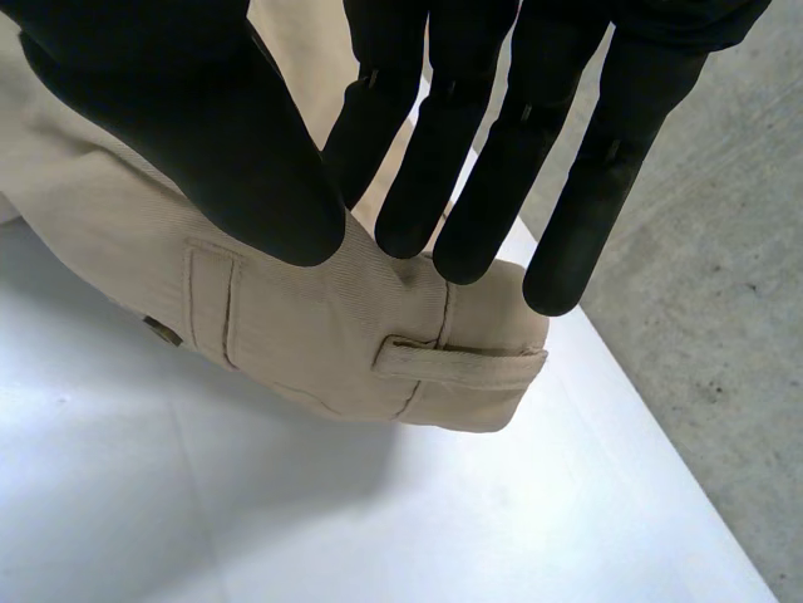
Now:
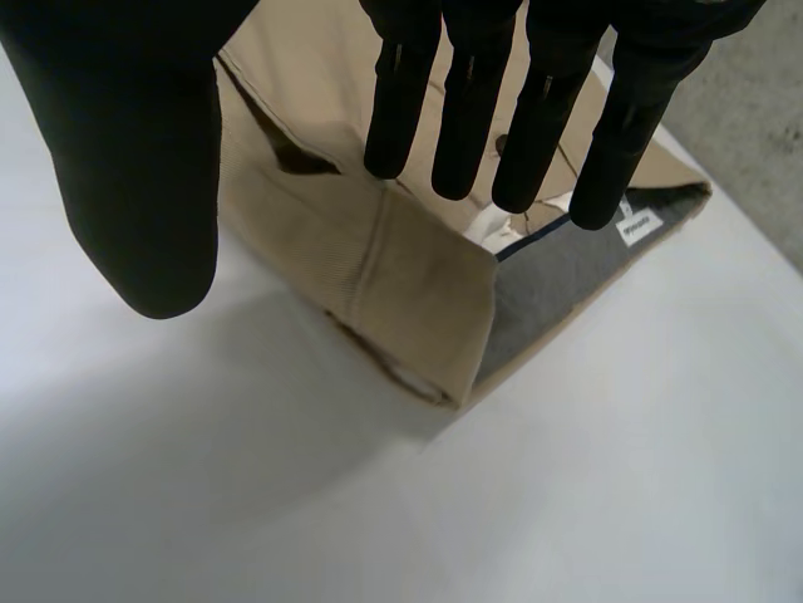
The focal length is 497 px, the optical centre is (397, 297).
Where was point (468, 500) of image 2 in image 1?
out of view
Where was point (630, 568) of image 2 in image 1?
out of view
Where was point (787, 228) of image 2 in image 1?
[709, 468]
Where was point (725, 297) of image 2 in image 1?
[645, 560]
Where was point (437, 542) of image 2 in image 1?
out of view
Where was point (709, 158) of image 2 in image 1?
[648, 388]
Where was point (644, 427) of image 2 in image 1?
out of view
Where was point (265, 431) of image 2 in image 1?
out of view
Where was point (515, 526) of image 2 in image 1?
out of view
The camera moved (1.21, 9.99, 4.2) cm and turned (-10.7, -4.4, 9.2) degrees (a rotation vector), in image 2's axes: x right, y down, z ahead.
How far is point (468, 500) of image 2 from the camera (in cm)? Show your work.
In image 1: out of view, so can't triangulate
Estimated depth ≈ 16.3 cm
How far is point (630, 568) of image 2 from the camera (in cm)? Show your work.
In image 1: out of view, so can't triangulate
Estimated depth ≈ 18.1 cm
